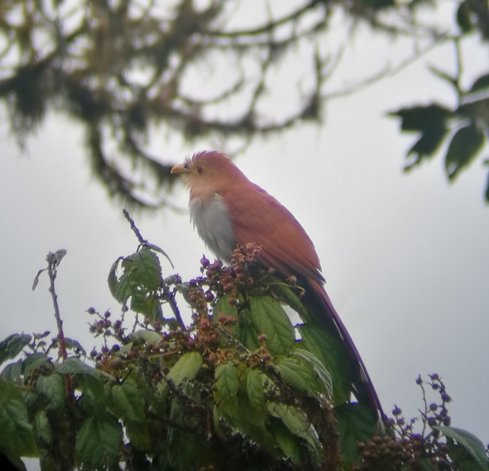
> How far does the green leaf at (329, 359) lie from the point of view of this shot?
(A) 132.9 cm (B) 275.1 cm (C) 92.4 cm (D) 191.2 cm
C
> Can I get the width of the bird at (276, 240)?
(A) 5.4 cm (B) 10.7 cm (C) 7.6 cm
B
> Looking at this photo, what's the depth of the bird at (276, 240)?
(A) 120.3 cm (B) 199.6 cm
A
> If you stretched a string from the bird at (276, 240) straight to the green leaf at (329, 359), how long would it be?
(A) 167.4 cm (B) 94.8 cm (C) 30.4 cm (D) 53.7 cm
C
